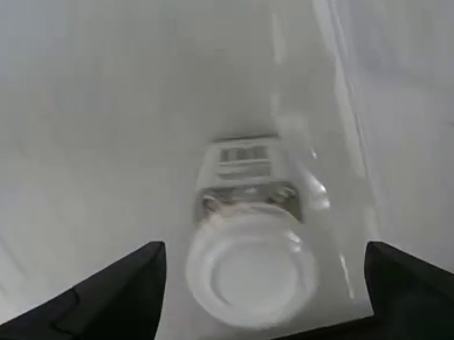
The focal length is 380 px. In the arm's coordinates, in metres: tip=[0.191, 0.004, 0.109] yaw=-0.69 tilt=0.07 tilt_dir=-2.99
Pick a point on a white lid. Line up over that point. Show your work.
White lid: pixel (252, 275)
Spot straight below the gripper: (268, 233)
Offset right in the picture ≈ -0.005 m
Offset up in the picture ≈ -0.016 m
Picture right, in the arm's axes = (cos(yaw), sin(yaw)) = (cos(-0.69), sin(-0.69)) = (0.771, -0.637)
Picture up, in the arm's axes = (-sin(yaw), cos(yaw)) = (0.637, 0.771)
Move = offset right × picture right + offset up × picture up = -0.005 × (0.771, -0.637) + (-0.016) × (0.637, 0.771) = (-0.014, -0.009) m
Target = tip + move = (0.191, 0.004) + (-0.014, -0.009) = (0.177, -0.005) m
Distance to move = √((-0.014)² + (-0.009)²) = 0.017 m
Already lined up (within 0.02 m)? 0.017 < 0.02, so yes
